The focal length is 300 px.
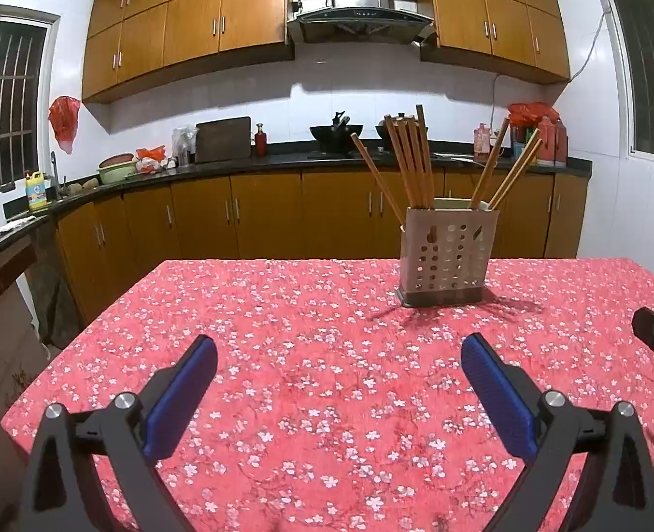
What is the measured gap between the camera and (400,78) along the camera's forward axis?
67.44 inches

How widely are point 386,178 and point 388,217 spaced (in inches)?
8.33

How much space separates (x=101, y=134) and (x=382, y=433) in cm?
270.9

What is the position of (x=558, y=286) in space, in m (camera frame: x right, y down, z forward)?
(0.426, 0.042, 0.427)

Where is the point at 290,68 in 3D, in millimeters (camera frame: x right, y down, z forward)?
(-266, -1342, 1704)

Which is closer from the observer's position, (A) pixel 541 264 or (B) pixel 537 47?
(A) pixel 541 264

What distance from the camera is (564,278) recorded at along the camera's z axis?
1.479 feet

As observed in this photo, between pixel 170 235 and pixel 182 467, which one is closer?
pixel 182 467

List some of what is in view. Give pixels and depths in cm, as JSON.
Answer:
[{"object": "red floral cloth", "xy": [322, 376], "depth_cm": 29.4}, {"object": "dark counter", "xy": [293, 160], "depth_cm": 148.3}, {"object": "beige perforated utensil holder", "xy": [447, 256], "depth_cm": 38.1}]

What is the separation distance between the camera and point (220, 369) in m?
0.301

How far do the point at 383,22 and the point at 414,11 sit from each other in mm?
581

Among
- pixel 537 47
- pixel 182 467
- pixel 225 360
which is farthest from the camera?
pixel 537 47

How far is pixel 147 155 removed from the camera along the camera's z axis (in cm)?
179.4

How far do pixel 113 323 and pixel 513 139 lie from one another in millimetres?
2433

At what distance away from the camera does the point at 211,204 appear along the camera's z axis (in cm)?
151.1

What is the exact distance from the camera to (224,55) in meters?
1.411

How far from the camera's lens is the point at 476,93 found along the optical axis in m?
1.715

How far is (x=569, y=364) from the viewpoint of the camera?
0.252 m
